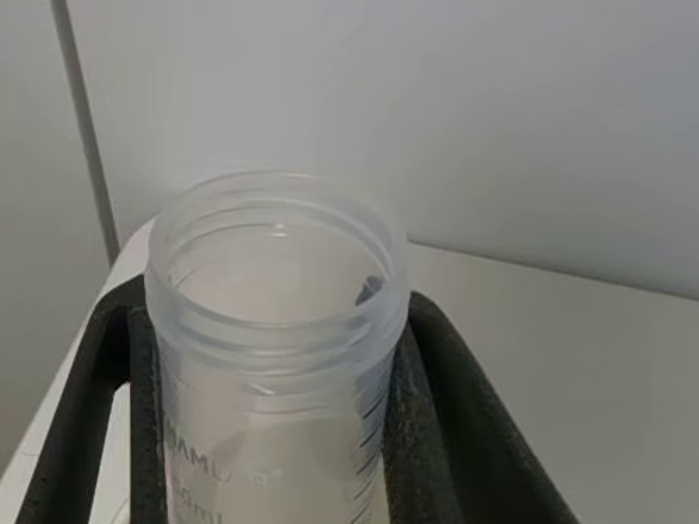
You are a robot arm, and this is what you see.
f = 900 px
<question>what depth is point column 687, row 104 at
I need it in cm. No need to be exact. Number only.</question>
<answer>28</answer>
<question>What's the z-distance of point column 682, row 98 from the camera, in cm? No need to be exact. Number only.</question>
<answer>28</answer>
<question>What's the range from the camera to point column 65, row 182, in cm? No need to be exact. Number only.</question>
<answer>36</answer>
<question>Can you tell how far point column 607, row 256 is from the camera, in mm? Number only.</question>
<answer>324</answer>
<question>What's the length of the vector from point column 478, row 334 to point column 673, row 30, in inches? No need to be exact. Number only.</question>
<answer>4</answer>
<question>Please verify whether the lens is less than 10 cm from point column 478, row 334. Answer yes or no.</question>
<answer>No.</answer>
